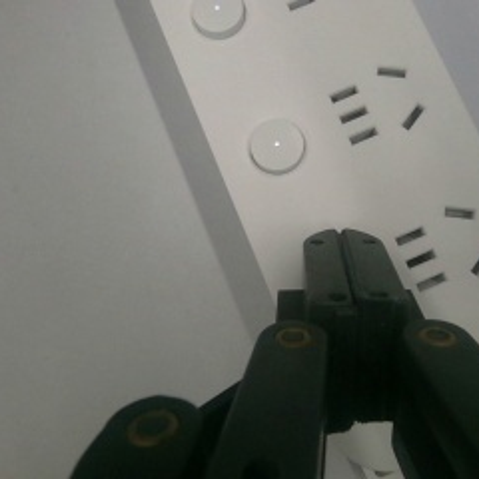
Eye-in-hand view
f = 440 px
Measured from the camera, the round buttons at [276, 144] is 12 cm away.
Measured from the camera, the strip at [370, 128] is 12 cm away.
